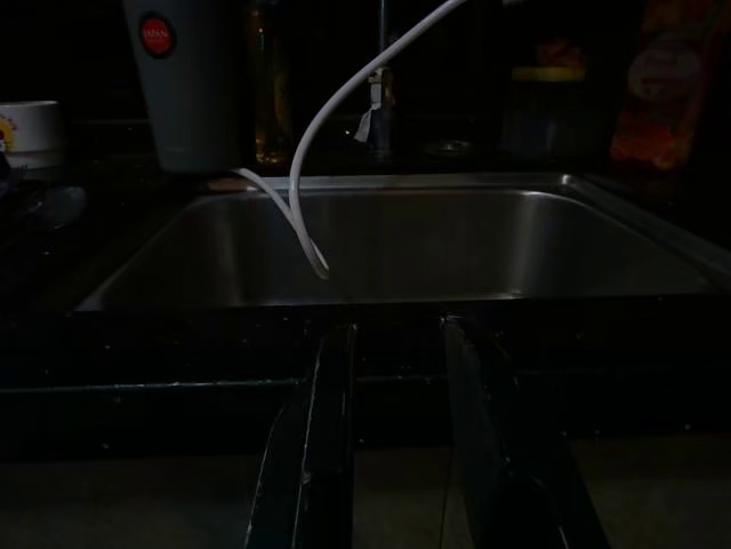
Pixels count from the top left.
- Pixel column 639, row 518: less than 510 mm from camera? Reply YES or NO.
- YES
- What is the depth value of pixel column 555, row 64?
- 607 mm
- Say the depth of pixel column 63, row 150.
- 634 mm
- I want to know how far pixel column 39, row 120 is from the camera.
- 602 mm
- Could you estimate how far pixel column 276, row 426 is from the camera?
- 72 mm
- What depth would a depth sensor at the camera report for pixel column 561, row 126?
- 633 mm
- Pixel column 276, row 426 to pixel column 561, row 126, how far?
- 665 mm
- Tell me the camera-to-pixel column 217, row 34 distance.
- 537 mm
